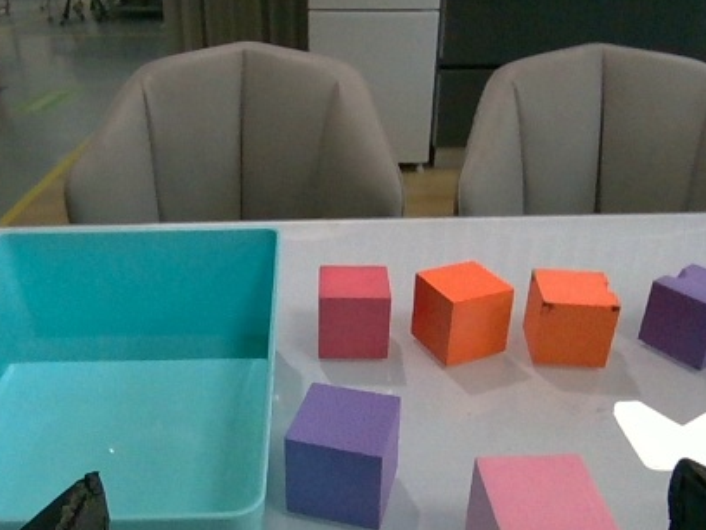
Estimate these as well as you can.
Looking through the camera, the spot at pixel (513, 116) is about 103.9cm away.
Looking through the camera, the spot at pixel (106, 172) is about 95.1cm away.
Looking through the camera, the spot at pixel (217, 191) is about 102.1cm away.
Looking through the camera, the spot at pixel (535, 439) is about 49.7cm away.
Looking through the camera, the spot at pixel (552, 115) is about 106.3cm away.
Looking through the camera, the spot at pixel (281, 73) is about 102.7cm away.
